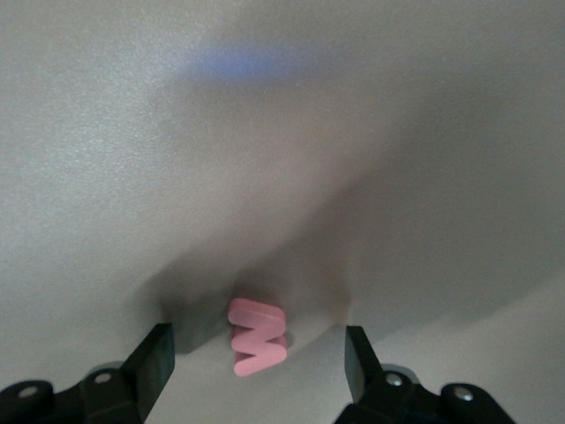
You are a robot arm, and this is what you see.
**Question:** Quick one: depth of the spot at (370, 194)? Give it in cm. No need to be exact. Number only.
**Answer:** 14

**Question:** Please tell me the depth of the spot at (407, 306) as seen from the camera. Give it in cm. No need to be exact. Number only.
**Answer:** 15

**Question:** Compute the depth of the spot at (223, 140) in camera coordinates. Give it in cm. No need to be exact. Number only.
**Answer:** 13

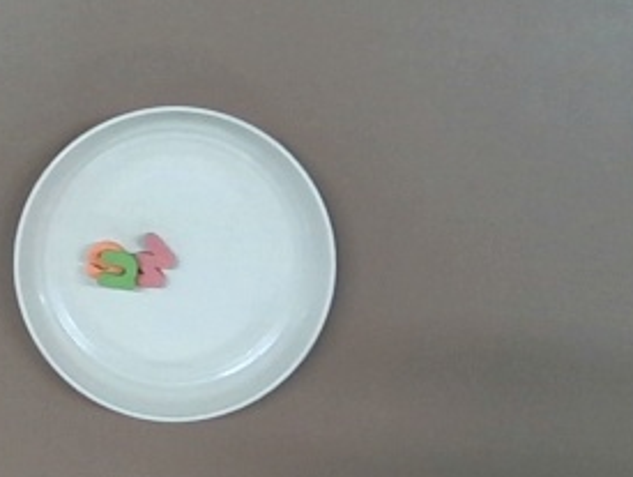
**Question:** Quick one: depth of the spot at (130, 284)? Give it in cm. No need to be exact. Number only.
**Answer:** 56

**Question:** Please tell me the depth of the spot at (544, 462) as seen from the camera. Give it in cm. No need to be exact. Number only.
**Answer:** 63

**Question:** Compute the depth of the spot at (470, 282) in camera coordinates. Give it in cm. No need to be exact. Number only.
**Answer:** 60

